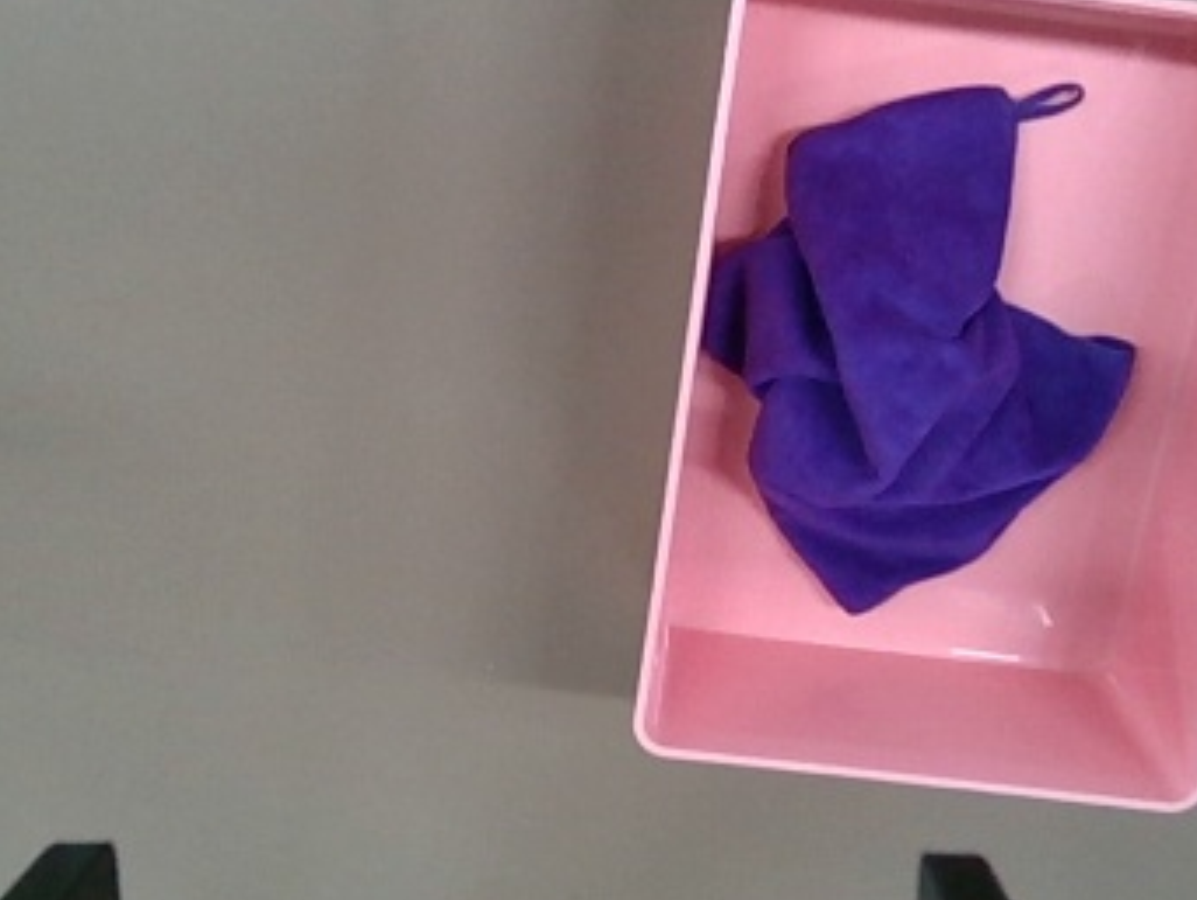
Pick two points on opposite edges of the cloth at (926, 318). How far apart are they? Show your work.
Actual size ≈ 19.7 cm
Endpoints: (857, 118), (1001, 531)
Size in pixels = √((1001 − 857)² + (531 − 118)²) = 437 px
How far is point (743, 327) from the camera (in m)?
0.592
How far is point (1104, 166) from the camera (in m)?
0.583
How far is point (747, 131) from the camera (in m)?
0.580
